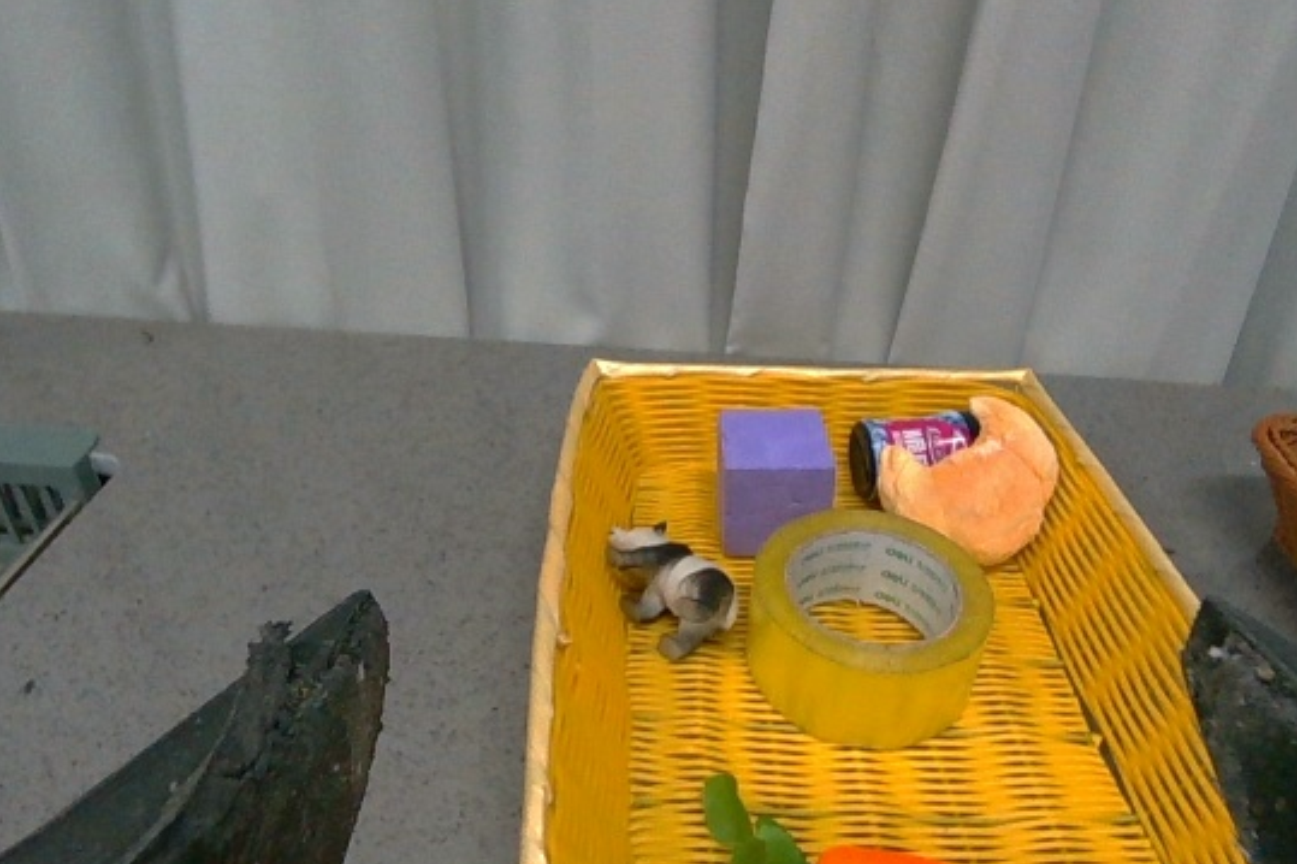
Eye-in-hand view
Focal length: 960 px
Prompt: If an object sitting exactly at the photo's centre swapped places with the tape, which way would that object move, left or right?
Response: Right

Prompt: Suppose a toy car drives from the tape straight to the photo's left side. Does it have to cross the middle of the photo?
Response: Yes

Prompt: If you were moving the yellow basket located at [1069, 780] instead, would you move it left or right, as the camera sees it, to put it dead centre?
Response: Left

